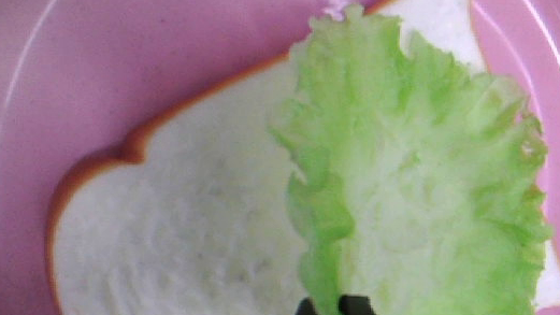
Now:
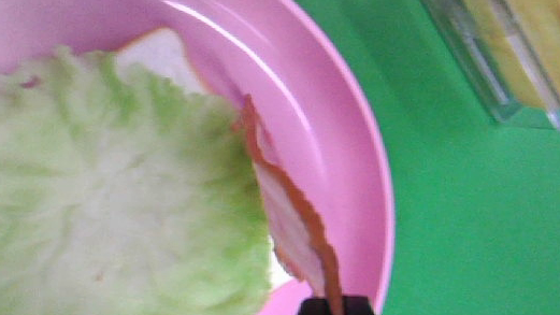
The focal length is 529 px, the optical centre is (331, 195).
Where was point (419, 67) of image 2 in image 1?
out of view
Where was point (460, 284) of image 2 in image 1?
out of view
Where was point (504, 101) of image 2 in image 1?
out of view
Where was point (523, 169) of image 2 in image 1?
out of view
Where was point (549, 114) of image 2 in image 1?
out of view
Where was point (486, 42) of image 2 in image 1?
out of view
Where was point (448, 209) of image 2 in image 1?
out of view
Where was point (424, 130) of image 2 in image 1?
out of view
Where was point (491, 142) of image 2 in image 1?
out of view
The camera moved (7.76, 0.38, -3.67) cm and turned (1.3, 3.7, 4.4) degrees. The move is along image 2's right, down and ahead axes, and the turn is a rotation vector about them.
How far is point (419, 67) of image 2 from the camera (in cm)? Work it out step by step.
Same point in image 1: out of view, so can't triangulate
Depth by eye ≈ 25.8 cm
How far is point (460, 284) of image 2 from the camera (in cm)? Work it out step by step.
Same point in image 1: out of view, so can't triangulate
Depth by eye ≈ 27.4 cm
